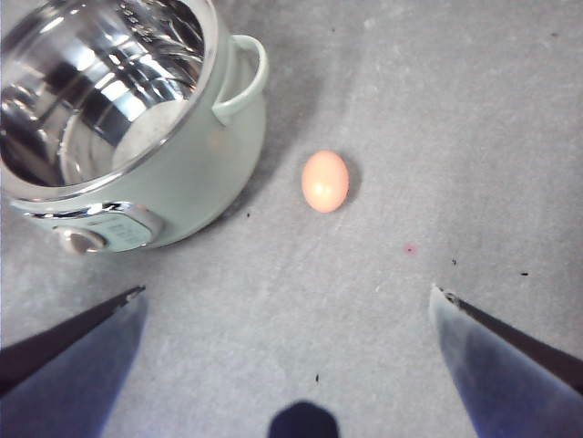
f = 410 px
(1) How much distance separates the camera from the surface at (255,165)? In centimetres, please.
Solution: 39.1 cm
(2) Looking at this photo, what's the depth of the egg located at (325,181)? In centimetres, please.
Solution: 35.8 cm
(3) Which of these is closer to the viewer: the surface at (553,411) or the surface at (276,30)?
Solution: The surface at (553,411)
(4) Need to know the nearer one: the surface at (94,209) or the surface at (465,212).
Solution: The surface at (94,209)
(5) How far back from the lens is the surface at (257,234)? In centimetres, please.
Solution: 39.4 cm
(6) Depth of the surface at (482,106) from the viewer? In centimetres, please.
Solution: 38.5 cm
